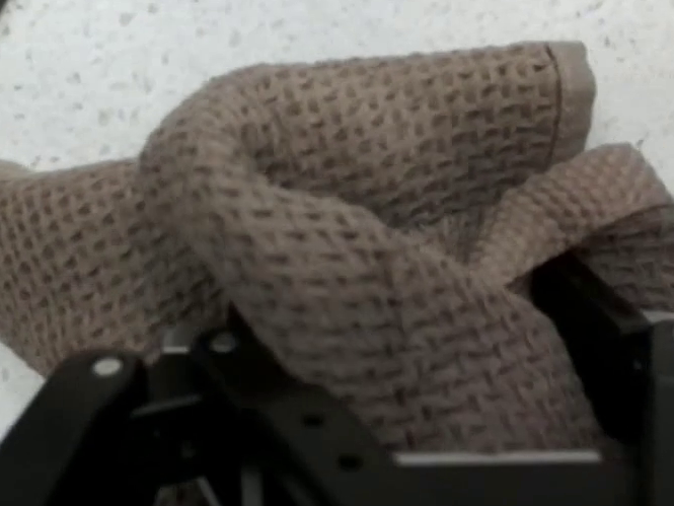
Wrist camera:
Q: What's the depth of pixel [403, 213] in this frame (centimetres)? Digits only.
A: 15.0
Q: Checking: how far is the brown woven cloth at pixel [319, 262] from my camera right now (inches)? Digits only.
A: 4.7
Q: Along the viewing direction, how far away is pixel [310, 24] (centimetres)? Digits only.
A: 17.1
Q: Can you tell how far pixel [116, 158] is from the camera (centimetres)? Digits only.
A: 18.6
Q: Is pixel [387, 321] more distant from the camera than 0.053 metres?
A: Yes.
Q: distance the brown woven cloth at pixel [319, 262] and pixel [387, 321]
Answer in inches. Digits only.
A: 0.6
